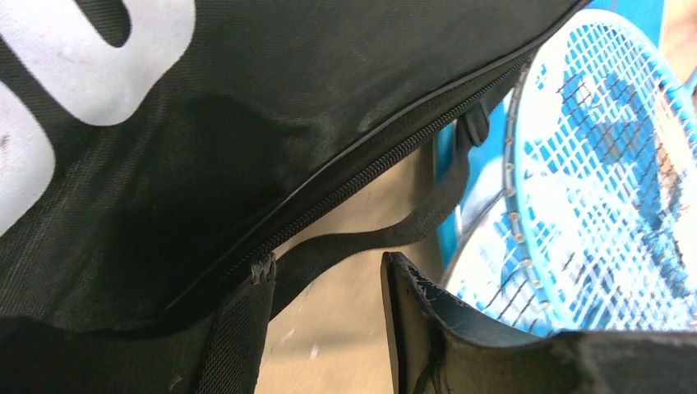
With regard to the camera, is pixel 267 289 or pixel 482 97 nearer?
pixel 267 289

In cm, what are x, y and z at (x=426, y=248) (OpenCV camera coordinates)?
(4.1, 2.7, 19.8)

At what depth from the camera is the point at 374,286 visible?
19.1cm

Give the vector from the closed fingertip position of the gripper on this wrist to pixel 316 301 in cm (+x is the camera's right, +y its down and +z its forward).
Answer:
(-1.0, 2.4, 2.2)

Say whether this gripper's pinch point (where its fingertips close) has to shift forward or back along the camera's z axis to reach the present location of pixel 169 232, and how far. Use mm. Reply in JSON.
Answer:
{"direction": "back", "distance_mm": 22}

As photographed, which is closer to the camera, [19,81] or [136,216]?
[19,81]

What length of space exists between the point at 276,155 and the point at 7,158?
0.263 feet

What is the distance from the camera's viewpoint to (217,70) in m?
0.127

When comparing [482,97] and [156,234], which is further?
[482,97]

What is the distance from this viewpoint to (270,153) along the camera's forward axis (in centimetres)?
14.3

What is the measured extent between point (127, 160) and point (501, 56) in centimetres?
19.7

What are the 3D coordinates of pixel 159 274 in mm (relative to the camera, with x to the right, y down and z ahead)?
(-69, 26, 125)

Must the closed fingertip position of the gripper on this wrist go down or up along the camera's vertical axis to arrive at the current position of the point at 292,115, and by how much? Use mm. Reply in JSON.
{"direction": "up", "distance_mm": 61}

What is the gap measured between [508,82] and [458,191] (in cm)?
7.7

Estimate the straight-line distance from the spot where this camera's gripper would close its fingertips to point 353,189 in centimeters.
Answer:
3.4

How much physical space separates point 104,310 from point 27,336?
0.096 m

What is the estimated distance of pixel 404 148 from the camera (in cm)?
17.1

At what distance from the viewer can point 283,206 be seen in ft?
0.480

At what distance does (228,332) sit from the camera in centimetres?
8.3

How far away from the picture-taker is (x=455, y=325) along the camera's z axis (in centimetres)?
7.7

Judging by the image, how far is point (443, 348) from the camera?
0.063 meters

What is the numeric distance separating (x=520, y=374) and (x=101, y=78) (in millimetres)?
131

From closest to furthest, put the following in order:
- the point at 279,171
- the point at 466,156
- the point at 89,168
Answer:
the point at 89,168 → the point at 279,171 → the point at 466,156

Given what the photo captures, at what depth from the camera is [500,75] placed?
0.671ft

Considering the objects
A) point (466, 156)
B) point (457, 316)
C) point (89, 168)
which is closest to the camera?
point (457, 316)

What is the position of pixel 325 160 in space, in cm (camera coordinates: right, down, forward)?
(-1.3, -1.8, 15.6)

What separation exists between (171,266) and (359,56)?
119 mm
